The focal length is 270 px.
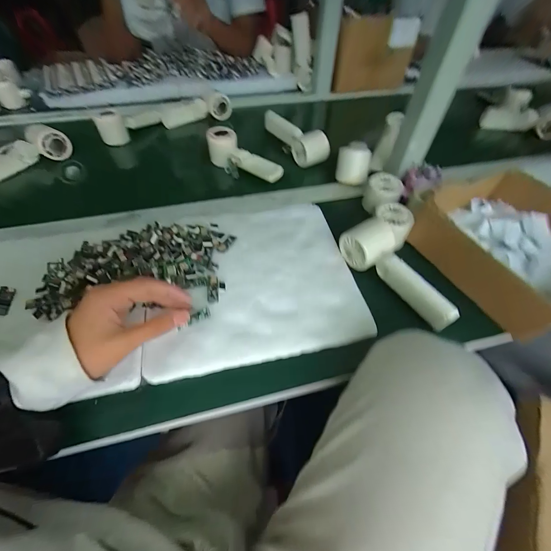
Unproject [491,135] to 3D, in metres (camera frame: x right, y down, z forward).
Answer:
(0.529, -0.343, 0.663)

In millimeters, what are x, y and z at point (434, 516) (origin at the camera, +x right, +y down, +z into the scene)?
(110, 166, 186)

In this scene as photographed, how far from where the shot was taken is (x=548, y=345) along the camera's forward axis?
60.4cm

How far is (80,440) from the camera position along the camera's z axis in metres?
0.26

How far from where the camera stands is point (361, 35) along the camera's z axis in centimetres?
67.4

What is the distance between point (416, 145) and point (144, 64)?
27.36 inches

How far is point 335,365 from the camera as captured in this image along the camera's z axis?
30.3 cm

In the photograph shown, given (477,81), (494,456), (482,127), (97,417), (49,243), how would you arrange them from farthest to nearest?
(477,81) > (482,127) > (49,243) > (97,417) > (494,456)

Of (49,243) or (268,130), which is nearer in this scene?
(49,243)

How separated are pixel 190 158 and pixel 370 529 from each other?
801 millimetres

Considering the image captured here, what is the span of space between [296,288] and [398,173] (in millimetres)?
301

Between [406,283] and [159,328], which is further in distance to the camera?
[406,283]

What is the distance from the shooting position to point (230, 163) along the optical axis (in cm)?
49.7

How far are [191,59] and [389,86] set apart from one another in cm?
59.4

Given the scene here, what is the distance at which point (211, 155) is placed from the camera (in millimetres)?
543

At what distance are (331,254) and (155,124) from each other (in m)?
0.54

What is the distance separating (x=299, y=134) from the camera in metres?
0.55

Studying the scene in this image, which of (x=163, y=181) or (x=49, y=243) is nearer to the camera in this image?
(x=49, y=243)

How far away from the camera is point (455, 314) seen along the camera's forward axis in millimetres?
302

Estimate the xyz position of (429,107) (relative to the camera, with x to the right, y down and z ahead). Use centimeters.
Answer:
(22.4, -24.5, 39.4)

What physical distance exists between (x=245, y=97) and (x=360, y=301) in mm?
697

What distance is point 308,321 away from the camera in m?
0.33

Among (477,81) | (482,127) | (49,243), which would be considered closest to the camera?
(49,243)
